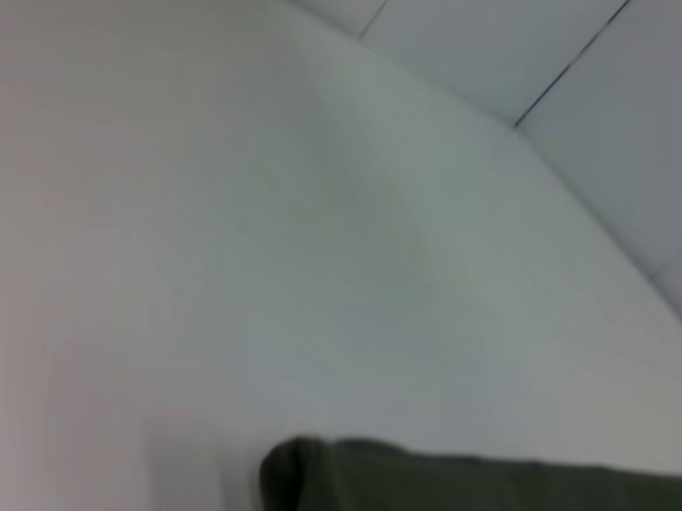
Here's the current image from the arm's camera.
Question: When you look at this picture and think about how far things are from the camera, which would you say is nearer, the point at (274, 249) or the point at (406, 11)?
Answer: The point at (274, 249), it seems.

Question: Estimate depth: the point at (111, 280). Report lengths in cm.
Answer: It's roughly 33 cm from the lens.

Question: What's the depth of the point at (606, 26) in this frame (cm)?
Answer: 113 cm, roughly.

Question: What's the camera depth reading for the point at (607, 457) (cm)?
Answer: Around 52 cm.

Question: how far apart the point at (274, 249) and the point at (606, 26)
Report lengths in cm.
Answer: Roughly 89 cm.

